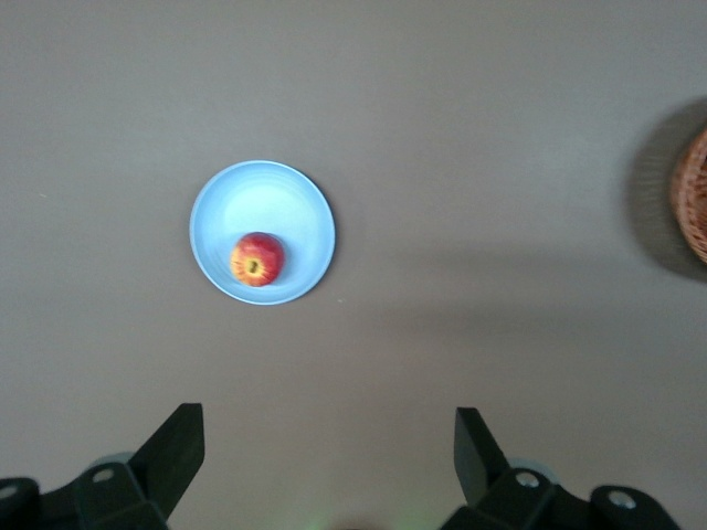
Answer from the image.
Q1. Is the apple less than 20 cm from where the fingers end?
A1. no

